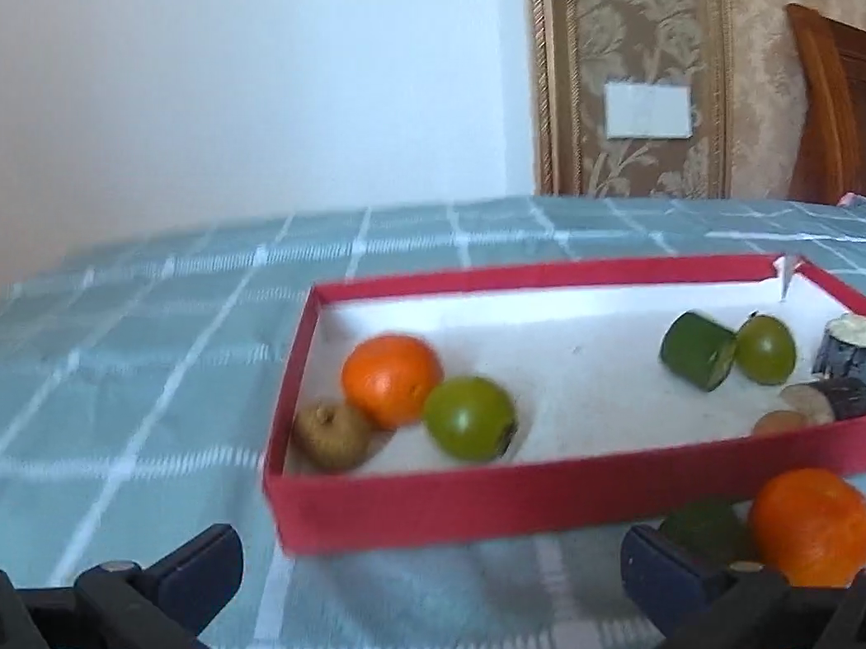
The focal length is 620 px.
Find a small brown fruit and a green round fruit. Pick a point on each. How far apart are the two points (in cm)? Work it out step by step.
Small brown fruit: pixel (331, 434), depth ≈ 23.2 cm
Green round fruit: pixel (470, 416), depth ≈ 22.5 cm
Difference across the image ≈ 5.3 cm
Depth difference = 23.2 - 22.5 = 0.7 cm
Total distance = sqrt(difference across the image^2 + depth difference^2) = sqrt(5.3^2 + 0.7^2) = 5.3 cm
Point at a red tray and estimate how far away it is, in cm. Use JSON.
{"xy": [532, 500], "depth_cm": 19.1}
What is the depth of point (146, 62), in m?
0.72
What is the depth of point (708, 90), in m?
0.91
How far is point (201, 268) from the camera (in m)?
0.53
